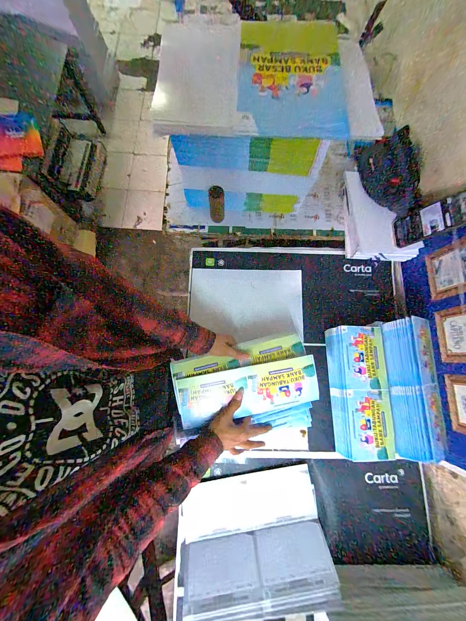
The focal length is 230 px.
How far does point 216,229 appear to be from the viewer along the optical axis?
68.9 centimetres

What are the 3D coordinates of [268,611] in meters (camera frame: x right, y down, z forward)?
(0.070, 0.582, 0.454)

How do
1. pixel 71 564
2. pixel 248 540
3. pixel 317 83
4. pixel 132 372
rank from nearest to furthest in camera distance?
pixel 71 564 → pixel 132 372 → pixel 317 83 → pixel 248 540

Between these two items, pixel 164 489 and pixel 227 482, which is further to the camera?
pixel 227 482

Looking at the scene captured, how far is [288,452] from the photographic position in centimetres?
59.9

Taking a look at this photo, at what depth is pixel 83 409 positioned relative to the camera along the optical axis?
0.877 ft

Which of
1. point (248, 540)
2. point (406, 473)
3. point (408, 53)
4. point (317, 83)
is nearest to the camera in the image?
point (317, 83)

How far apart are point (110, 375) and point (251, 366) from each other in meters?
0.29

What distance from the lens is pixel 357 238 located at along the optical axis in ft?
2.23

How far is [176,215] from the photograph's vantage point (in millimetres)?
689

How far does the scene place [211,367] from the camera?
52.7cm

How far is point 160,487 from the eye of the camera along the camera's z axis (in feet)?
1.25

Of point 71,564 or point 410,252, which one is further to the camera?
point 410,252

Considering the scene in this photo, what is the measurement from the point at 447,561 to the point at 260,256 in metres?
0.84

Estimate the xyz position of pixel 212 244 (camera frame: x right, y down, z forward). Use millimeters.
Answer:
(-63, -199, 702)

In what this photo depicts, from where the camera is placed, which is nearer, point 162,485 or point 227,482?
point 162,485

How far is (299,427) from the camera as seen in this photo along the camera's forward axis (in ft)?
1.96

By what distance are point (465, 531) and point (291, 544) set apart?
14.77 inches

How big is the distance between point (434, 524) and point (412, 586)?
139mm

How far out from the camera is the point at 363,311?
2.288 feet

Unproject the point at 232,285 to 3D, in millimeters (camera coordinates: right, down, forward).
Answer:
(-1, -75, 708)

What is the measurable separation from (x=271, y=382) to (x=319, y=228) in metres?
0.48

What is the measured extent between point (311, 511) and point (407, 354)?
0.45 metres
